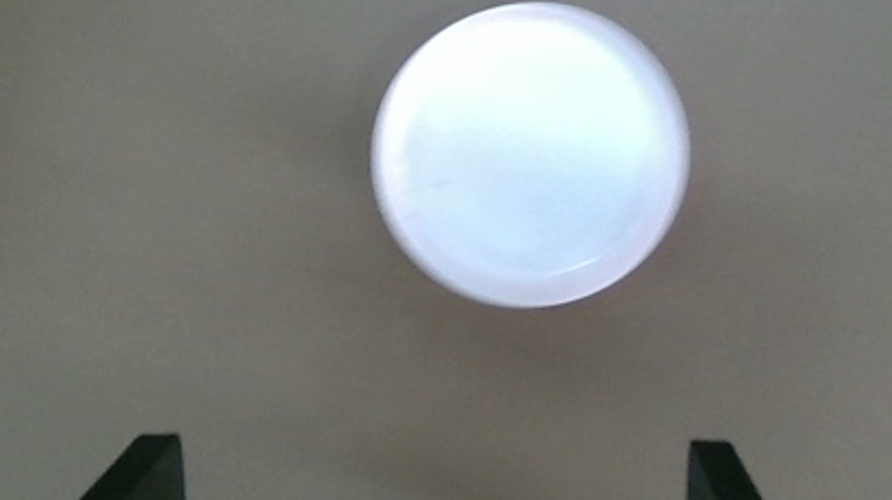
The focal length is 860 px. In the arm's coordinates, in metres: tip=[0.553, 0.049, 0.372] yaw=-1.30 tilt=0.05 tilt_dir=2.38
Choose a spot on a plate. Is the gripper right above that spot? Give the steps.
Plate: at (530, 158)
Where the gripper would land: (502, 161)
Offset right in the picture ≈ 0.017 m
Offset up in the picture ≈ 0.002 m
Picture right, in the arm's axes = (cos(yaw), sin(yaw)) = (cos(-1.30), sin(-1.30)) = (0.267, -0.964)
Picture up, in the arm's axes = (-sin(yaw), cos(yaw)) = (0.964, 0.267)
Move = offset right × picture right + offset up × picture up = 0.017 × (0.267, -0.964) + 0.002 × (0.964, 0.267) = (0.006, -0.016) m
Goal = tip + move = (0.553, 0.049) + (0.006, -0.016) = (0.559, 0.033) m
Length of the move = √(0.006² + (-0.016)²) = 0.017 m
Lined up (within 0.02 m)? 0.017 < 0.02, so yes
